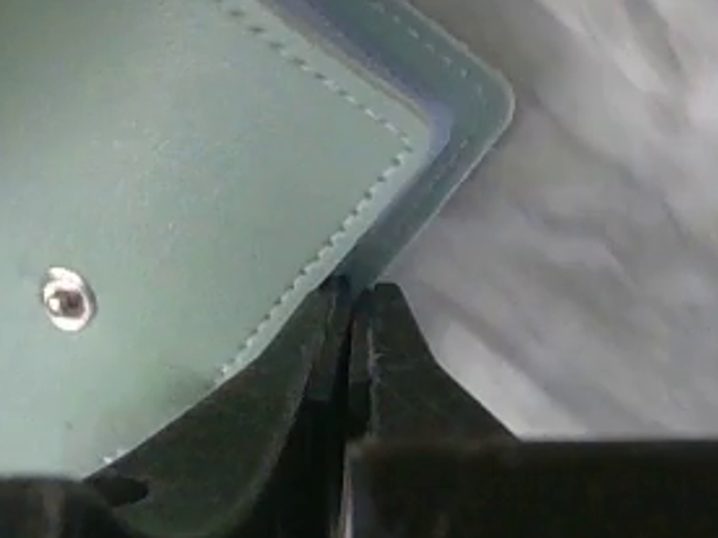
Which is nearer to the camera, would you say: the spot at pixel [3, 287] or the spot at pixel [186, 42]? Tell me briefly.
Should be the spot at pixel [186, 42].

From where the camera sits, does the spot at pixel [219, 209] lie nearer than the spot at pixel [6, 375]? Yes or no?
Yes.

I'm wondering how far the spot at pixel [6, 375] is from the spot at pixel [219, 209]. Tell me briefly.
4.8 cm or so.

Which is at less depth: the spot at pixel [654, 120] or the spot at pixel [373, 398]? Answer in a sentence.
It looks like the spot at pixel [373, 398] is nearer.

